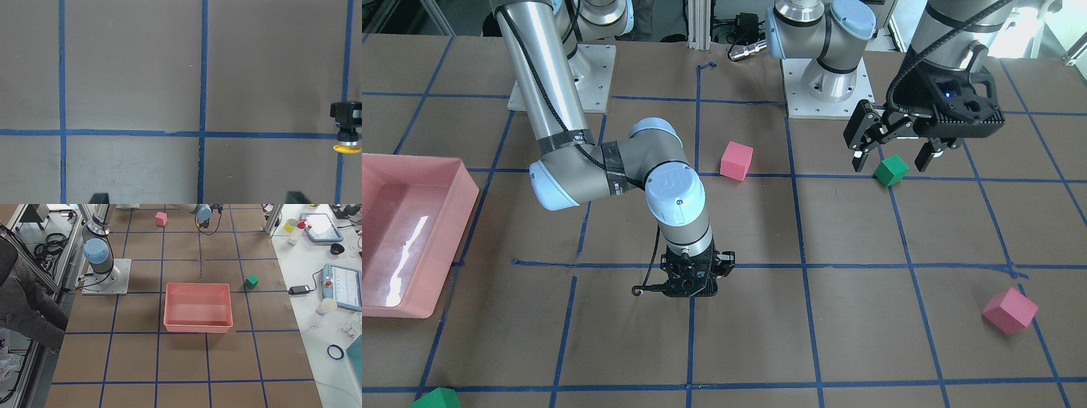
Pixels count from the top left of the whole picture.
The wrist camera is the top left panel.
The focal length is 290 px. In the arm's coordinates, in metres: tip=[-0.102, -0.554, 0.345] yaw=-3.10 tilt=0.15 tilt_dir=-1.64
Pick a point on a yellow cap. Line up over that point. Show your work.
Yellow cap: pixel (348, 149)
Spot straight below the gripper: (183, 139)
Offset right in the image ~ 0.255 m
Offset up in the image ~ -0.014 m
Image right, in the arm's axes = (cos(yaw), sin(yaw)) = (cos(-3.10), sin(-3.10)) = (-0.999, -0.042)
Image up, in the arm's axes = (-sin(yaw), cos(yaw)) = (0.042, -0.999)
Move = offset right * image right + offset up * image up = 0.255 * (-0.999, -0.042) + (-0.014) * (0.042, -0.999) = (-0.255, 0.003) m
Goal = tip + move = (-0.102, -0.554) + (-0.255, 0.003) = (-0.357, -0.551) m
Length of the move = sqrt((-0.255)**2 + 0.003**2) = 0.255 m
Lined up before moving (within 0.02 m)? 0.255 >= 0.02, so no
